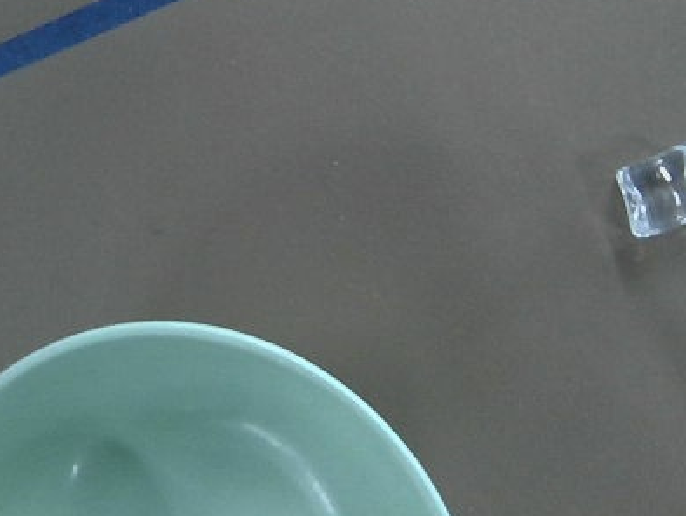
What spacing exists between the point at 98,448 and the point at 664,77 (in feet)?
0.609

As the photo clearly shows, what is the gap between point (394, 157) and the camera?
0.745 feet

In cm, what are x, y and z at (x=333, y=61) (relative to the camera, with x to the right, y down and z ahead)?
(-0.3, -5.6, 22.8)

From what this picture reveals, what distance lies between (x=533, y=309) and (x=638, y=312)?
0.087 feet

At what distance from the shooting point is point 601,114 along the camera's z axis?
221 millimetres

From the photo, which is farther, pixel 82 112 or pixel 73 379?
pixel 82 112

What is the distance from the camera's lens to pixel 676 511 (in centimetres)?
22.1

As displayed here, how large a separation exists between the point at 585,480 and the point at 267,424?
0.282 feet

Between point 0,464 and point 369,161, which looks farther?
point 369,161

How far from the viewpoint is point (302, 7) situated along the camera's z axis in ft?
0.751

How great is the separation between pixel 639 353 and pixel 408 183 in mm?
75

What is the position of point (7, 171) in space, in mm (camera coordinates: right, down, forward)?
(-103, -26, 239)

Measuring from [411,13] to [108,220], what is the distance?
0.107 metres

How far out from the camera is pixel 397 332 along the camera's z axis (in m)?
0.228

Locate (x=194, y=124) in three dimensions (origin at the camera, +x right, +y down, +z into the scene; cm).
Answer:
(-4.4, -3.9, 23.3)

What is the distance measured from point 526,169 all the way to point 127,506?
0.147 m

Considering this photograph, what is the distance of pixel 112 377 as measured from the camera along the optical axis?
200 mm

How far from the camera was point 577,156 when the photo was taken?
22.2 centimetres

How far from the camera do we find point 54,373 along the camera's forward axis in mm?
187

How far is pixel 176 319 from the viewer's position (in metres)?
0.234
